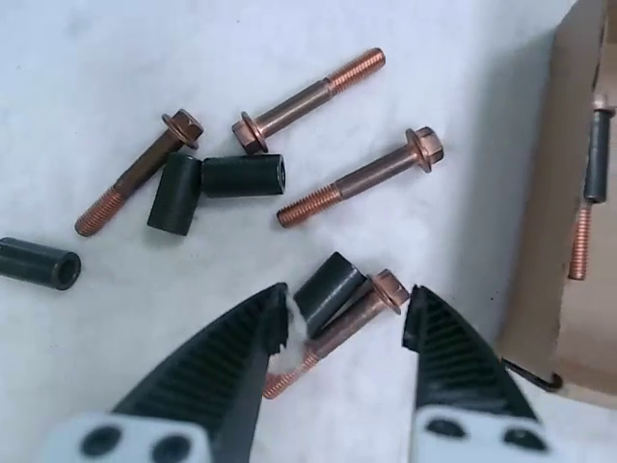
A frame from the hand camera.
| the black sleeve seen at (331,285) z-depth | 171 mm |
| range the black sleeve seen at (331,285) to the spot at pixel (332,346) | 26 mm |
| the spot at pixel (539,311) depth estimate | 145 mm |
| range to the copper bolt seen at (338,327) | 174 mm |
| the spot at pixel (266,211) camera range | 192 mm |
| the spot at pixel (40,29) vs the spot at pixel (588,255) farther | the spot at pixel (40,29) |
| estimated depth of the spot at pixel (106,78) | 208 mm |
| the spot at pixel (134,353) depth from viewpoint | 194 mm |
